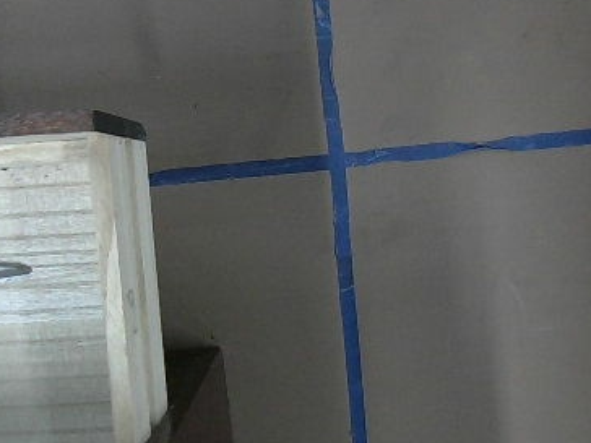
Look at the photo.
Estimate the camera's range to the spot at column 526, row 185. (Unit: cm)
48.4cm

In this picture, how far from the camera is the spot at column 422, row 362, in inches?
19.7in

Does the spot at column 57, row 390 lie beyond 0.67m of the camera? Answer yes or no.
No

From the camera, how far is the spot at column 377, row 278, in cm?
49.5cm

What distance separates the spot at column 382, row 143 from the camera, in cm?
48.5cm

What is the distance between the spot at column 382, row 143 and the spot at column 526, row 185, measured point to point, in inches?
3.8in

